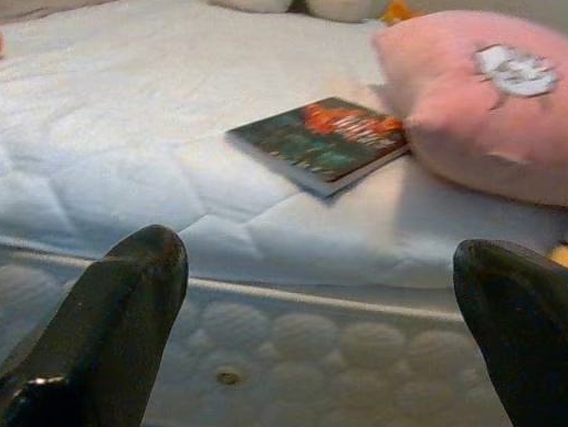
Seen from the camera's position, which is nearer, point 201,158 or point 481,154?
point 481,154

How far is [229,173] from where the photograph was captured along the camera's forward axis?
437 millimetres

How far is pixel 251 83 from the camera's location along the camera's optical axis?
65.0 cm

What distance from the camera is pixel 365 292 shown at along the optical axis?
421 mm

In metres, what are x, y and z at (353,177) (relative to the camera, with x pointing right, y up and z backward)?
(0.067, 0.035, -0.432)

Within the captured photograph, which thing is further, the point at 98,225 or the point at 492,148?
the point at 98,225

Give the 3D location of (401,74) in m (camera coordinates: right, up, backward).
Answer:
(0.132, 0.156, -0.499)

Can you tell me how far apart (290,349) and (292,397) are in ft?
0.225

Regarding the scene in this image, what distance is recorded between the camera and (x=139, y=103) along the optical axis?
54.4cm

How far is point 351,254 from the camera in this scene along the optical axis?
0.408 meters

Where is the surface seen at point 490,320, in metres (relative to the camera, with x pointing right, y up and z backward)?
(0.040, -0.021, -0.087)

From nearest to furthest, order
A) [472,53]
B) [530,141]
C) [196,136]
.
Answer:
[530,141], [472,53], [196,136]

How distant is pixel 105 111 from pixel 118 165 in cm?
11.4

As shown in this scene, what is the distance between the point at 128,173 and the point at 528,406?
41.0cm

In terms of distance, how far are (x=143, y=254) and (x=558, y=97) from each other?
400mm

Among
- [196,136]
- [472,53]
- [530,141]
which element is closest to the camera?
[530,141]

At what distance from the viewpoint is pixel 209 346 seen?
44.7 cm

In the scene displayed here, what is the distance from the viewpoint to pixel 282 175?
43.6 cm

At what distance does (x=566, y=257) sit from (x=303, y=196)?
0.241 m

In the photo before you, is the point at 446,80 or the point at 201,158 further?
the point at 201,158

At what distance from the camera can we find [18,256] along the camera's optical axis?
0.424m

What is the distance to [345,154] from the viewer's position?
0.461m

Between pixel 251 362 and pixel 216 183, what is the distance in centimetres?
18.4
